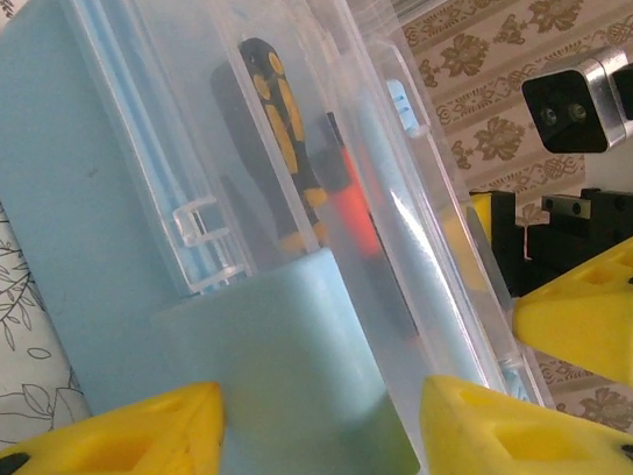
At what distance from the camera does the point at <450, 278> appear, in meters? Around 0.118 m.
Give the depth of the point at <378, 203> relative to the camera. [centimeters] Around 11.7 cm.
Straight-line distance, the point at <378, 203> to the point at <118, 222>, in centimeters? Around 7.5 cm.
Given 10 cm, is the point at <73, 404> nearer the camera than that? No.
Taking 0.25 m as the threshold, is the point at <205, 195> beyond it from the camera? No.
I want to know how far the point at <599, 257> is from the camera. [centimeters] Around 16.0 cm.
